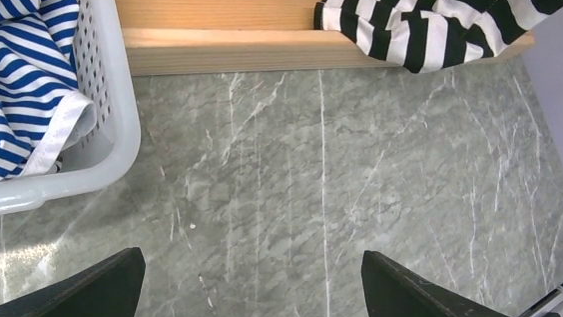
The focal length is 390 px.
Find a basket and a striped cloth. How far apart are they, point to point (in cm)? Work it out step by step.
Basket: at (105, 154), depth ~ 24.3 cm
Striped cloth: at (424, 21), depth ~ 38.2 cm
Offset across the image ~ 29.8 cm
Depth offset = 38.2 - 24.3 = 13.9 cm
Straight-line distance = sqrt(offset across the image**2 + depth offset**2) = sqrt(29.8**2 + 13.9**2) = 32.9 cm
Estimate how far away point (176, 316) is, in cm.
33.6
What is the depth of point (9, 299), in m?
0.29
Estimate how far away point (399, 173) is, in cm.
46.5
